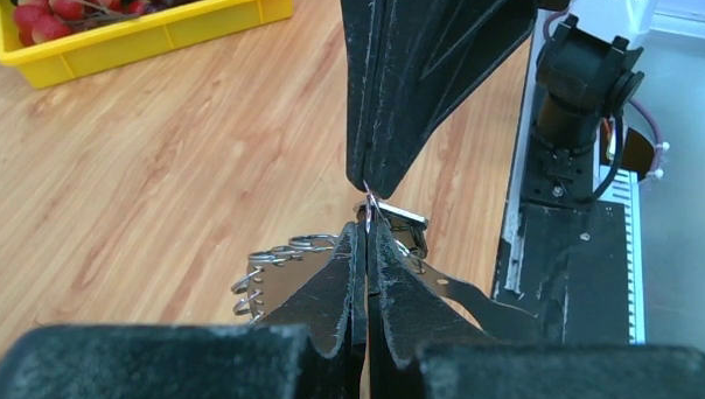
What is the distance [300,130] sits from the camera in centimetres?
57.9

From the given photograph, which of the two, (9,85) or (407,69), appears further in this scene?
(9,85)

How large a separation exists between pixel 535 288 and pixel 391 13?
15.16 inches

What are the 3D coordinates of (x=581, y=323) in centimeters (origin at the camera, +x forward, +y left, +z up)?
(43.1, -19.8, -10.7)

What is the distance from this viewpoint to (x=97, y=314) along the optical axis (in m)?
0.453

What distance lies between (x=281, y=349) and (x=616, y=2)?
0.470 metres

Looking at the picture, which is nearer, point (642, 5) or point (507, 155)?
point (642, 5)

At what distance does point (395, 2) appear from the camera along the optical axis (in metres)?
0.125

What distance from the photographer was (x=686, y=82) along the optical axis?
2.009ft

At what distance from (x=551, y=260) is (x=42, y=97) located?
2.012ft

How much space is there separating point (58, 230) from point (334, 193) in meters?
0.273

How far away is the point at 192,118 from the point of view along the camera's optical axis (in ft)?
1.949

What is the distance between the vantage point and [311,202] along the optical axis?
51.8 centimetres

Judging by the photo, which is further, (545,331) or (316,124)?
(316,124)

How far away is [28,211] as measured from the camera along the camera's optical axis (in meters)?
0.520

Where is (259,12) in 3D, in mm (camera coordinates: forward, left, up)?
(671, 124, 252)

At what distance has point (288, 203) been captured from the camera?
519 mm

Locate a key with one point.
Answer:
[370,204]
